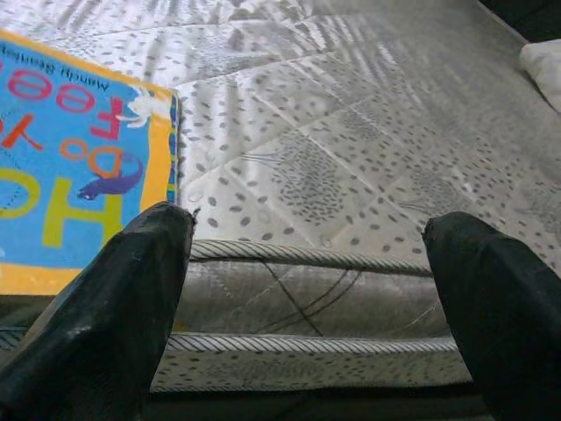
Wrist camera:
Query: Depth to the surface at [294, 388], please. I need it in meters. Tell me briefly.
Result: The camera is 0.369 meters from the surface at [294, 388].
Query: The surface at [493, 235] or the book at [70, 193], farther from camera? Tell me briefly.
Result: Probably the book at [70, 193].
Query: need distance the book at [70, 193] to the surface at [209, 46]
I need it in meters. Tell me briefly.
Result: Just about 0.255 meters.
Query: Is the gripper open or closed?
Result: open
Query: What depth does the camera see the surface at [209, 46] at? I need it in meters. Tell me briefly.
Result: It's 0.393 meters away.
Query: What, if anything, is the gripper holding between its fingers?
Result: nothing
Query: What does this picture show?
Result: Two dark gripper fingers reach toward a patterned, quilted mattress with a colorful children's book lying on its left side and a white item at the far right edge.
